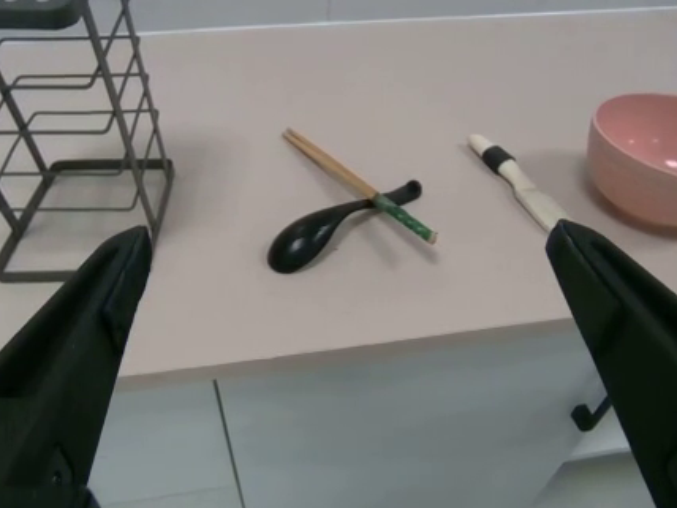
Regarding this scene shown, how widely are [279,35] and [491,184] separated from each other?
448mm

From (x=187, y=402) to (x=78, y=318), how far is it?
30.3 centimetres

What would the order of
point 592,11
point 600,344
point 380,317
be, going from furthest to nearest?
1. point 592,11
2. point 380,317
3. point 600,344

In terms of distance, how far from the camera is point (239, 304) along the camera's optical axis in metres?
0.372

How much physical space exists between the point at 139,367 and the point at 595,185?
17.08 inches

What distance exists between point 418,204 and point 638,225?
189mm

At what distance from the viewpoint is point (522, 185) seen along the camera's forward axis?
19.06 inches

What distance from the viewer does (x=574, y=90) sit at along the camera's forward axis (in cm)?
66.4

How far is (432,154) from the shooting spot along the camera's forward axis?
21.19 inches

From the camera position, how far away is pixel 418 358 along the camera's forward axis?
0.389 meters

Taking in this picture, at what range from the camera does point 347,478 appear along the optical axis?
1.732 feet

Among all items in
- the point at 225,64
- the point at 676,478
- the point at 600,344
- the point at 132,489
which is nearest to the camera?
the point at 676,478

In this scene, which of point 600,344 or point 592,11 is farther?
point 592,11

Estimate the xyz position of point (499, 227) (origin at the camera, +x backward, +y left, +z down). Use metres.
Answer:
(-0.451, -0.137, -0.023)

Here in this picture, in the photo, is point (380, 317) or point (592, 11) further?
point (592, 11)

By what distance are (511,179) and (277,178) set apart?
0.219 metres

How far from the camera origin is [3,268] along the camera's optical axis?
38.7 cm

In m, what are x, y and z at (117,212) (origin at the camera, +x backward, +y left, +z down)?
(-0.443, 0.191, -0.036)

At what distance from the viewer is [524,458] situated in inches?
23.06

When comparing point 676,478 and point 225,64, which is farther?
point 225,64

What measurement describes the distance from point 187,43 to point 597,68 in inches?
22.45

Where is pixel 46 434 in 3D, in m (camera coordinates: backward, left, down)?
(-0.074, 0.043, 0.027)

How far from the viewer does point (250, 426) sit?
0.416 meters
